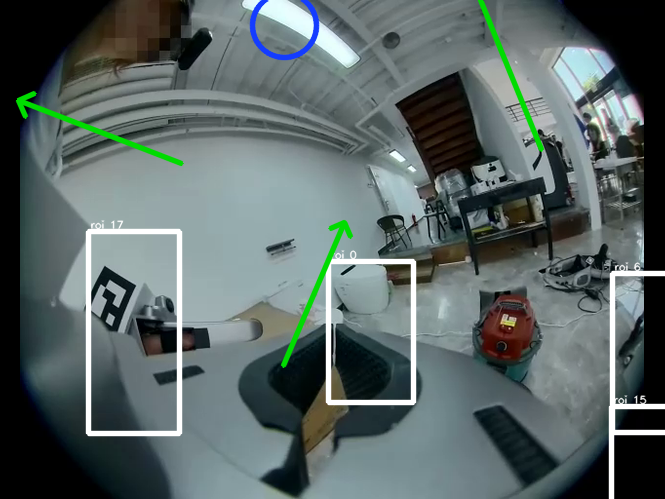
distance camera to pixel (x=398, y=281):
1.93 metres
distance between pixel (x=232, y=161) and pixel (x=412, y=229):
4.93 metres
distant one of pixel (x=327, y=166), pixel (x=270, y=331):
pixel (x=327, y=166)
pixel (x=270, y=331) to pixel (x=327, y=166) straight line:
2.48 metres
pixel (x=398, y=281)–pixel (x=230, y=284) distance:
1.97 metres
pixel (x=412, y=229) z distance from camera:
4.53 metres
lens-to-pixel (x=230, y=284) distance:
1.06 metres
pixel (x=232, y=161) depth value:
1.23 metres
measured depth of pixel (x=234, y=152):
1.26 metres
